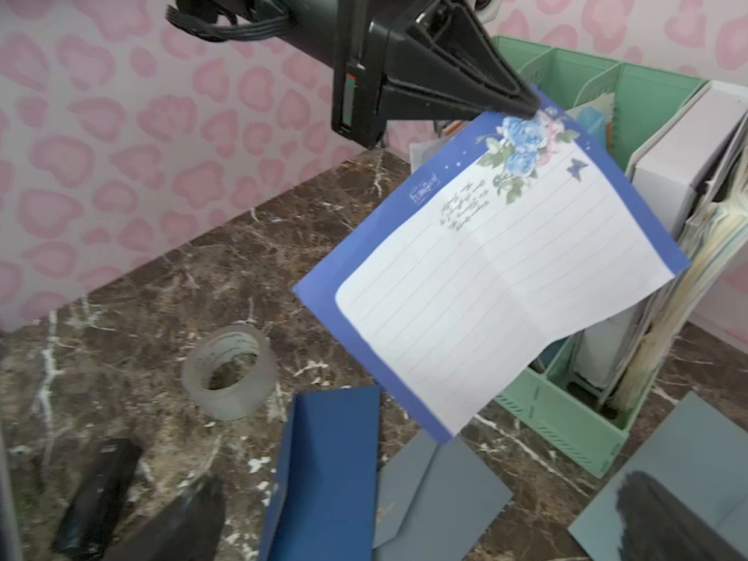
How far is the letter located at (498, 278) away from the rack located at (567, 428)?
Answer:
249mm
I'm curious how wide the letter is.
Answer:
166mm
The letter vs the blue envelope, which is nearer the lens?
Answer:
the letter
